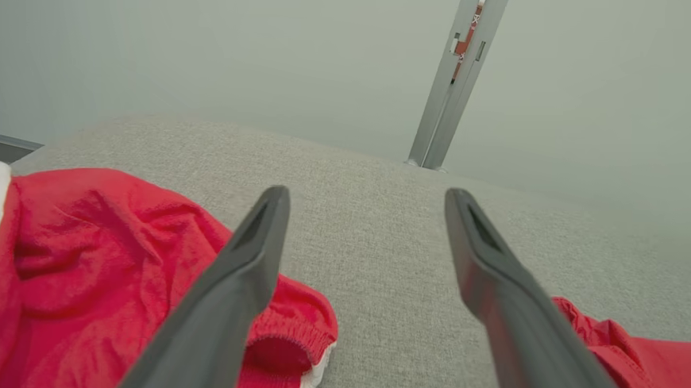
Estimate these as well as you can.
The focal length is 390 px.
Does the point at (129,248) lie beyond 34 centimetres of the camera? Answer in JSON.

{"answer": false}

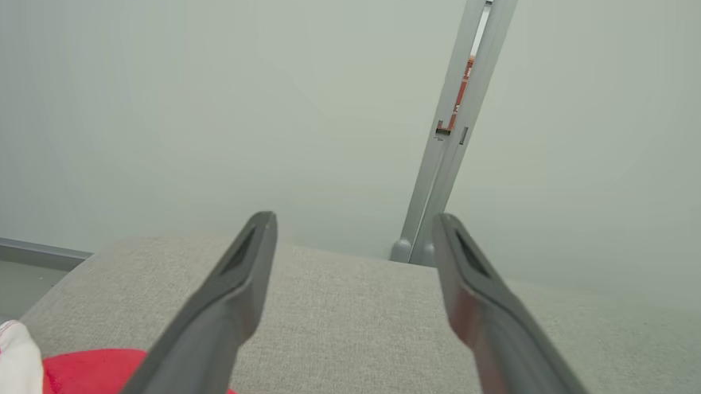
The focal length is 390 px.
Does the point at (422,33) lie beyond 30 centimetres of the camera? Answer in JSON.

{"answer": true}

